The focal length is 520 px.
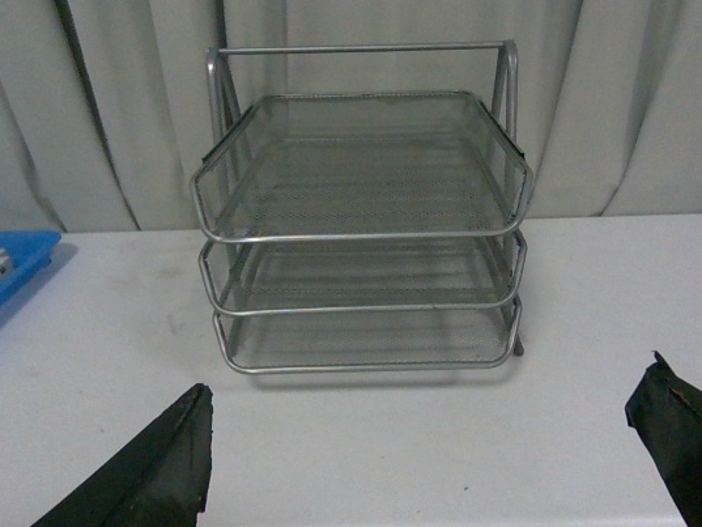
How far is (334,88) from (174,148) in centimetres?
22.4

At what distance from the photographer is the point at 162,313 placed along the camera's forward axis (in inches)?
22.88

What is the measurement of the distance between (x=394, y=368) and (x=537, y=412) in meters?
0.13

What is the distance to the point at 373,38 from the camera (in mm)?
598

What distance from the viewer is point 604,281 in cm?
59.6

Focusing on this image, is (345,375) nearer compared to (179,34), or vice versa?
(345,375)

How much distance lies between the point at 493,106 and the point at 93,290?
527 millimetres

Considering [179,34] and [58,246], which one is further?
[58,246]

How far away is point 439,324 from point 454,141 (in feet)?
0.84

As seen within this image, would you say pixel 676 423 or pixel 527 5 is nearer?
pixel 676 423

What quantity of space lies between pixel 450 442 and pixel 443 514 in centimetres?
6.3

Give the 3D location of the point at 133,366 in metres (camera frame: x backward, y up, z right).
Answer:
(-0.507, -0.101, -0.211)

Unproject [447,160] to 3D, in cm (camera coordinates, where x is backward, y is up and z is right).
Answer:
(-67.4, 13.4, 12.5)

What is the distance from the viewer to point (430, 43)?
0.58m

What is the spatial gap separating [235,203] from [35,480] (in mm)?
271

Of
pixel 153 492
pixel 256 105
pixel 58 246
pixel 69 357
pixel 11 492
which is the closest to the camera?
pixel 153 492

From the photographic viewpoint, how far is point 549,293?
22.81 inches

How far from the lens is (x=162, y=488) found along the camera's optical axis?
7.9cm

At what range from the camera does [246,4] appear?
57.9 centimetres

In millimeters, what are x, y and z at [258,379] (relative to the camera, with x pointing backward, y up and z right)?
(-481, -108, -86)

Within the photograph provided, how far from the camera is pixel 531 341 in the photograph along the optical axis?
0.51 m

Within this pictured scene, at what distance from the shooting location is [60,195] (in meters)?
0.72

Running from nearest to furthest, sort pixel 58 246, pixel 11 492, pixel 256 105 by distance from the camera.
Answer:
1. pixel 11 492
2. pixel 256 105
3. pixel 58 246
